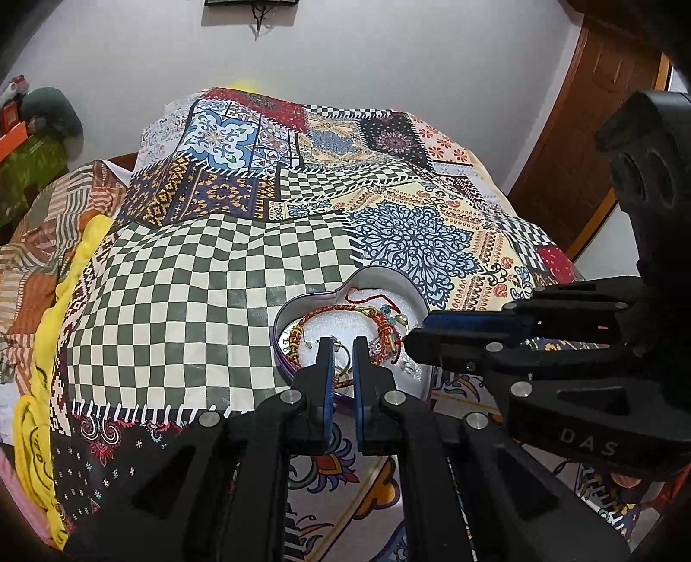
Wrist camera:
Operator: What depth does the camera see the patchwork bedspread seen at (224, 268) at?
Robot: About 19.2 cm.
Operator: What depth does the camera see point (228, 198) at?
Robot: About 28.8 cm.
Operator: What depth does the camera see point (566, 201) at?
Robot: About 126.6 cm.
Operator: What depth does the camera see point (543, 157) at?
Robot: About 143.4 cm.
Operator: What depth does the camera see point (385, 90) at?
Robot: About 113.5 cm.
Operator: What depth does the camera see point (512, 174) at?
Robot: About 179.0 cm.
